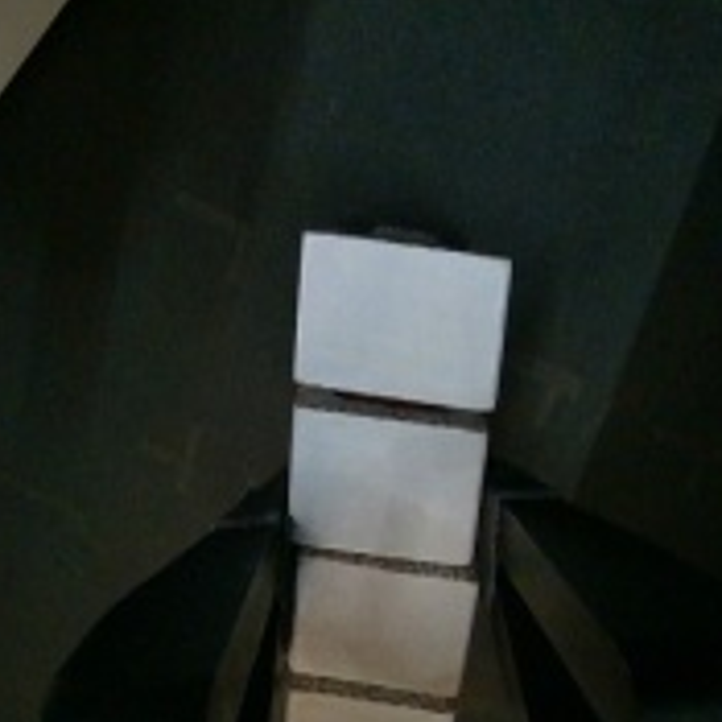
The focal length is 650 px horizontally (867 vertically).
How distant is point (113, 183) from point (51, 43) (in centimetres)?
2.6

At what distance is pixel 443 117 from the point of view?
0.15 metres

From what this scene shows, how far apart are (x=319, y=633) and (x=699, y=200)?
0.11 meters

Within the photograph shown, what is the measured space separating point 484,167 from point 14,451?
0.13 meters

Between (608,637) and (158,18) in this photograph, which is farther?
(158,18)

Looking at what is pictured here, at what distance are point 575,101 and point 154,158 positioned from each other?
0.10 m

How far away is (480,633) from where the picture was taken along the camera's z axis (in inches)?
6.81

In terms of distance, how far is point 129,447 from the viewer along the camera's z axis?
0.17m

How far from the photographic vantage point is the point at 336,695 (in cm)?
11.8

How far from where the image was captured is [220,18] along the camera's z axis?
0.477 ft

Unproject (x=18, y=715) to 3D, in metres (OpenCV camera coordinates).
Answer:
(-0.105, 0.081, 0.191)

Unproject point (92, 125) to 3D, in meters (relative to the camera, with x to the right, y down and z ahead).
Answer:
(-0.063, -0.041, 0.152)

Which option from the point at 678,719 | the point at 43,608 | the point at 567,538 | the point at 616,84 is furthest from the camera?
the point at 43,608

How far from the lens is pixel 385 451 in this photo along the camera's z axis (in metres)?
0.11

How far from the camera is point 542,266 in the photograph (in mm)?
150

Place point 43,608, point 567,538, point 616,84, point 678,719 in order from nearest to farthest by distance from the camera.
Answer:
point 678,719
point 567,538
point 616,84
point 43,608

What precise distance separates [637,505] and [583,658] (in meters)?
0.09

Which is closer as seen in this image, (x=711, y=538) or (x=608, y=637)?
(x=608, y=637)

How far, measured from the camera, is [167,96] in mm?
150

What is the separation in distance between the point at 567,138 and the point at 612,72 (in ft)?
0.04

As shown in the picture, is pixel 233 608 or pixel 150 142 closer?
pixel 233 608

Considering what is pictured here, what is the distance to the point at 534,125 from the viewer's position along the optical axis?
144mm

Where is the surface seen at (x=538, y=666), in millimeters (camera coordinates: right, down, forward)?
(31, 41, 113)
